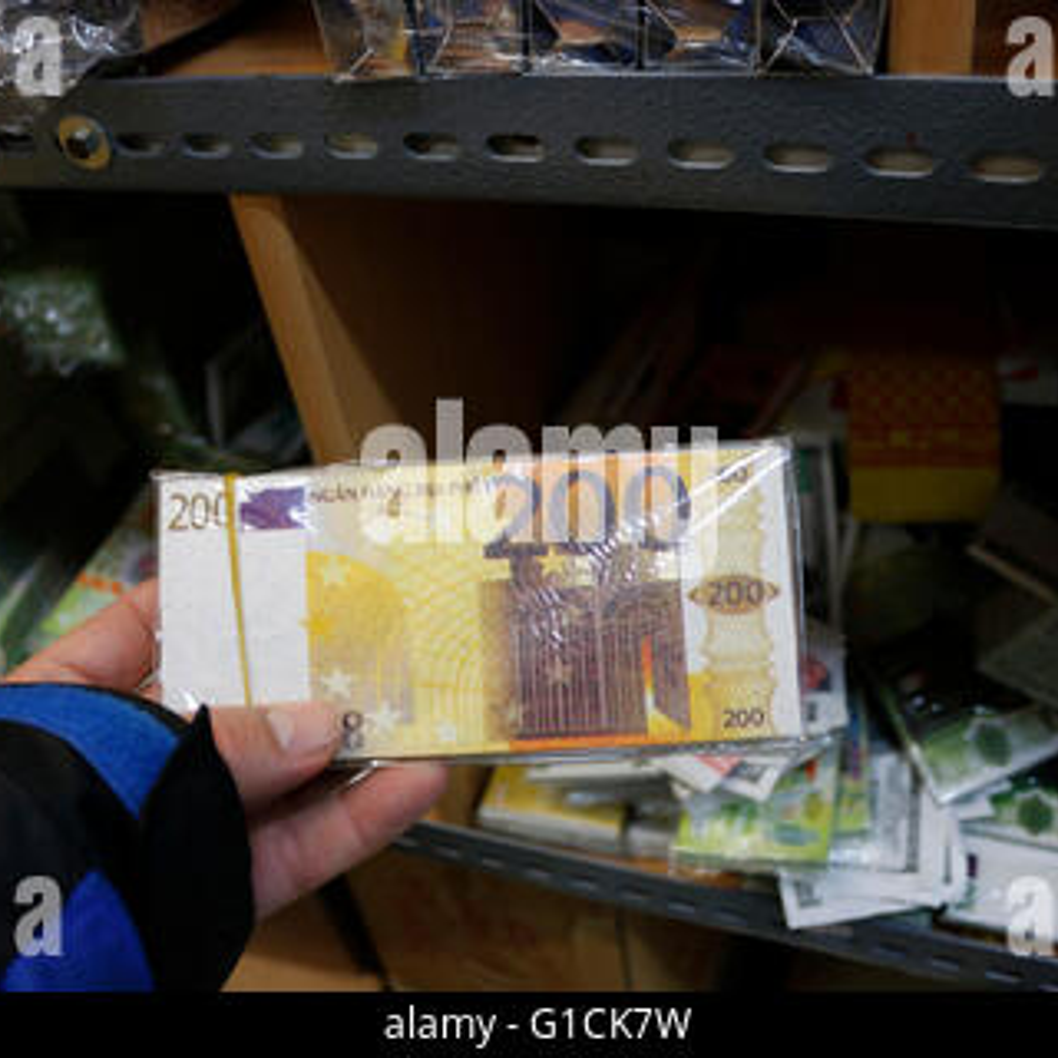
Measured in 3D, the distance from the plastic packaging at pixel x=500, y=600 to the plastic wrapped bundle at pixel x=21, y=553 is 239 mm.
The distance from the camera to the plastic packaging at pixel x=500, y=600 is 304 mm.
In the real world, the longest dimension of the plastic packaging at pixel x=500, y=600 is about 147 mm.
